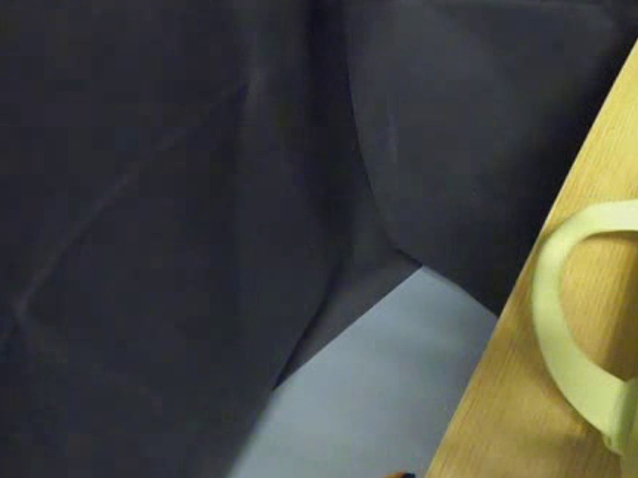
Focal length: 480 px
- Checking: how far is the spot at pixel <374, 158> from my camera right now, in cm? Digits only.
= 80.6
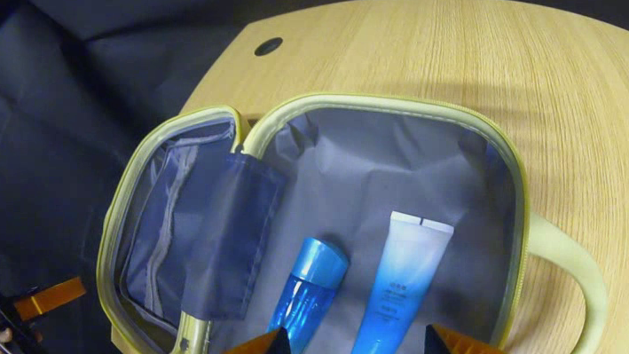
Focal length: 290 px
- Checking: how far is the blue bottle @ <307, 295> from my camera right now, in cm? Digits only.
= 19.6
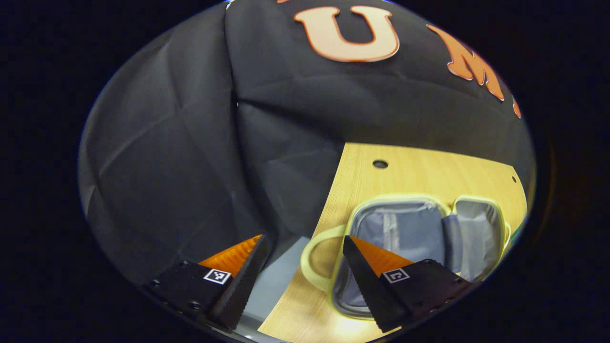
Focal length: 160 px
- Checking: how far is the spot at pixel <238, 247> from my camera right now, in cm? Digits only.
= 11.3
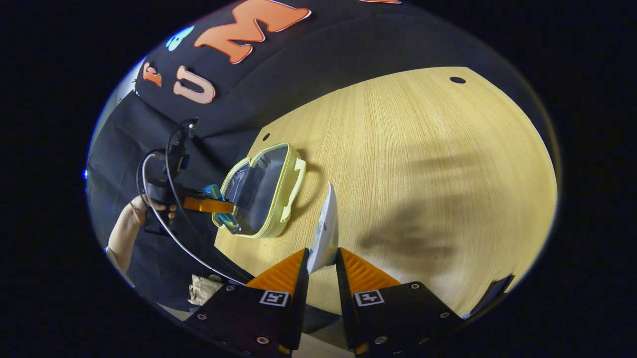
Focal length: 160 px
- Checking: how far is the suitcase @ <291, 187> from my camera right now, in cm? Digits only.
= 37.9
